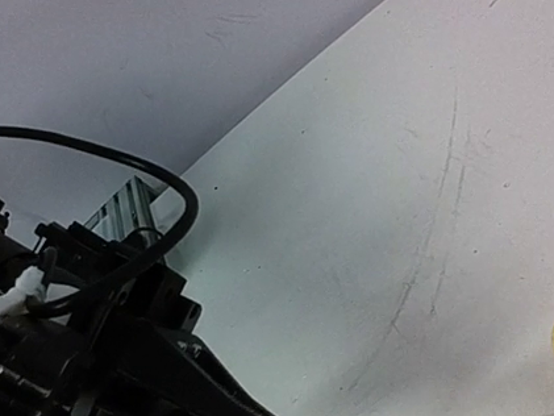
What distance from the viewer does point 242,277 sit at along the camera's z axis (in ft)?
1.518

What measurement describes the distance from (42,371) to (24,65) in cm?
51.7

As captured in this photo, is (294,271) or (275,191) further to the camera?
(275,191)

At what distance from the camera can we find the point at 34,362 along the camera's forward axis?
8.5 cm

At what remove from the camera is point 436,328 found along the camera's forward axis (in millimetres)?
322

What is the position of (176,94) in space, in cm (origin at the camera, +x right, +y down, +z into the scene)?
(-13.1, -15.4, 58.4)

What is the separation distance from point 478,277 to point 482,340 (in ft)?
0.166

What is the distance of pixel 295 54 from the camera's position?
612 mm

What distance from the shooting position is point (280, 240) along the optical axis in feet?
1.509

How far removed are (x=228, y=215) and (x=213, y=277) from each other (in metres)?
0.080

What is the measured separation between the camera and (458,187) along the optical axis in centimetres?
37.5

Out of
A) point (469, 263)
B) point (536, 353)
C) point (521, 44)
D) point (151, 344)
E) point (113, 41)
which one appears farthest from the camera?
point (113, 41)

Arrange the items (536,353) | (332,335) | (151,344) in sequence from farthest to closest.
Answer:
(332,335) → (536,353) → (151,344)

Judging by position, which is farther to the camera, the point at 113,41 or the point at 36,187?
the point at 36,187

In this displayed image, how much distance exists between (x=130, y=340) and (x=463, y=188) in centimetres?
31.2

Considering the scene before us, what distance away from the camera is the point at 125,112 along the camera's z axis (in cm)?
57.2

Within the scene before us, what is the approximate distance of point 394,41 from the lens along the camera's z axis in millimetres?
524

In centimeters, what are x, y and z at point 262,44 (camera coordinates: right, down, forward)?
(-1.6, -22.1, 58.7)

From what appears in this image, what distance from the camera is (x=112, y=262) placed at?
0.577ft

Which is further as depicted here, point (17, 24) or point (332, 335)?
point (17, 24)

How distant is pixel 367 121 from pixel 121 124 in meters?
0.323

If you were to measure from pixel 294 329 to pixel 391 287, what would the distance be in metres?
0.095

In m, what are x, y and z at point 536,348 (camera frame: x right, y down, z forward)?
(0.182, 0.093, 0.271)
